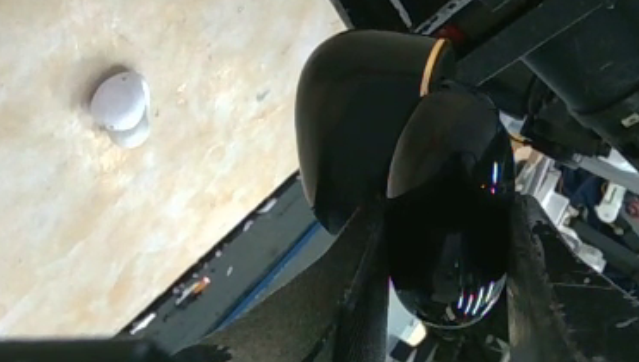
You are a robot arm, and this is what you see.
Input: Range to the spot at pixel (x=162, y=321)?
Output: 37.6 cm
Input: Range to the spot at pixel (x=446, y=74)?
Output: 14.2 cm
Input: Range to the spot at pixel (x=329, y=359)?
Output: 7.7 cm
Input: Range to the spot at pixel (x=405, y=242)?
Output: 12.9 cm
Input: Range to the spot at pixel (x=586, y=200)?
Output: 155.9 cm
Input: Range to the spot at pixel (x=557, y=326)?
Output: 8.5 cm
